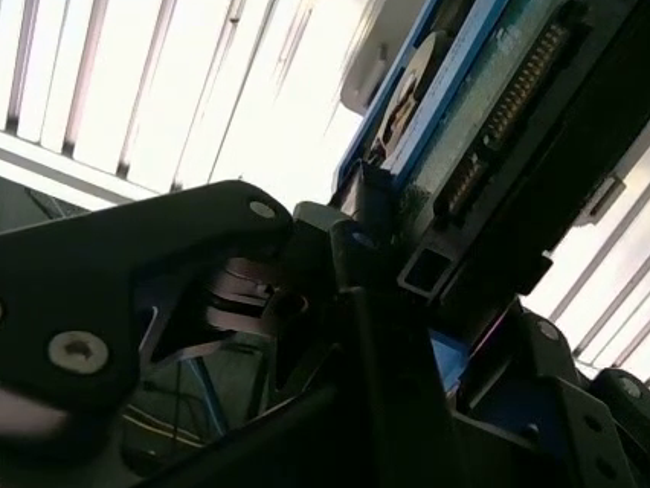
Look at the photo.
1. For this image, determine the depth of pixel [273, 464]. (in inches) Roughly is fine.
3 inches
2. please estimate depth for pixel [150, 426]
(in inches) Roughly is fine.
66 inches
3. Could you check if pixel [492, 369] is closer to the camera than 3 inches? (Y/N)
N
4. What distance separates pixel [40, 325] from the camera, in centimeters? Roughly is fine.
7 centimeters
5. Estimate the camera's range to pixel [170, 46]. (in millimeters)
414 millimeters
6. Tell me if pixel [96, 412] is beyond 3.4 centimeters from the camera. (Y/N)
Y
